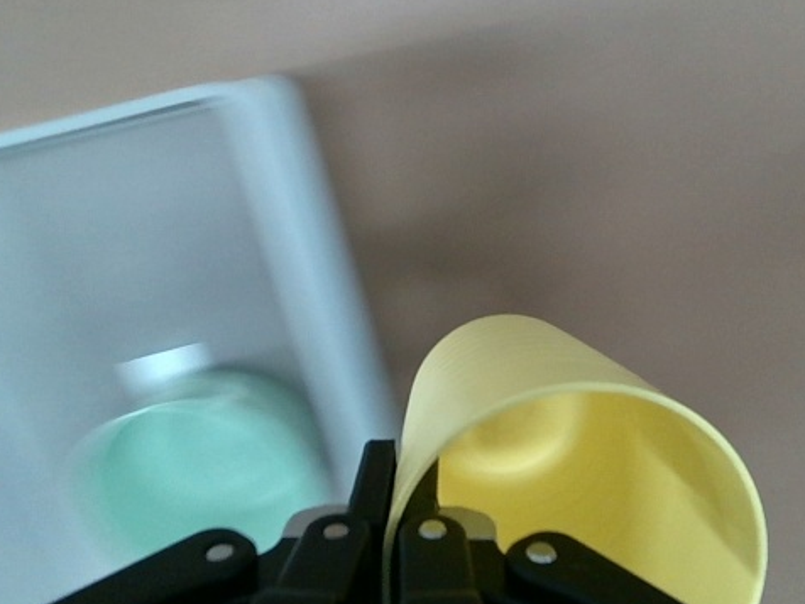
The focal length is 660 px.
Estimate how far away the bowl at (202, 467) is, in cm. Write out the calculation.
True size: about 14.8 cm
Edges: (73, 475), (320, 448)
Size in pixels = sqrt((320 - 73)^2 + (475 - 448)^2) = 248 px
Depth = focal length * true size / size in pixels = 660 * 14.8 / 248 = 39.4 cm
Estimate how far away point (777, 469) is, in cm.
39.6
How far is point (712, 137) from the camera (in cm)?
32.0
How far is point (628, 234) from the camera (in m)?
0.337
